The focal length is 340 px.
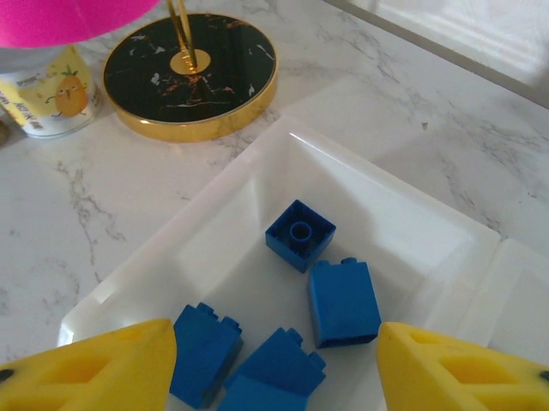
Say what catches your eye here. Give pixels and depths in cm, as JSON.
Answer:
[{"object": "small jar", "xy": [48, 93], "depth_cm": 25.1}]

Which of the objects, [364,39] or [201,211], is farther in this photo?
[364,39]

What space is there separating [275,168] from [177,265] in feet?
0.242

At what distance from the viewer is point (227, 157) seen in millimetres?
270

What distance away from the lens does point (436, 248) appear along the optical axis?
0.164 metres

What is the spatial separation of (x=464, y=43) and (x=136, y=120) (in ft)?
1.025

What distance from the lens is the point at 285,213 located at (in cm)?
21.1

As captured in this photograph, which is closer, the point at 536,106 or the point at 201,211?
the point at 201,211

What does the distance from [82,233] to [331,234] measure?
0.173m

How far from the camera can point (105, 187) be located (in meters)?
0.256

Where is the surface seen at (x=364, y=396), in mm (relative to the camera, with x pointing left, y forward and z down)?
(-49, 183, 103)

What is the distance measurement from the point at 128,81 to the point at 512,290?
0.993 feet

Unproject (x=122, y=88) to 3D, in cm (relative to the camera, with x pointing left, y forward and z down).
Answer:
(12.8, 28.2, -10.1)

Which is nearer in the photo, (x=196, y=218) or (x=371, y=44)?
(x=196, y=218)

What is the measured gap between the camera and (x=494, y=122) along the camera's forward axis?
286mm

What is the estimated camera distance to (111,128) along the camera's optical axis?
28.6cm

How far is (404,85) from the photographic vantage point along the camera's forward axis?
0.311 meters

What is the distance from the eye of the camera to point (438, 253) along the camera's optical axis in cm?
16.4
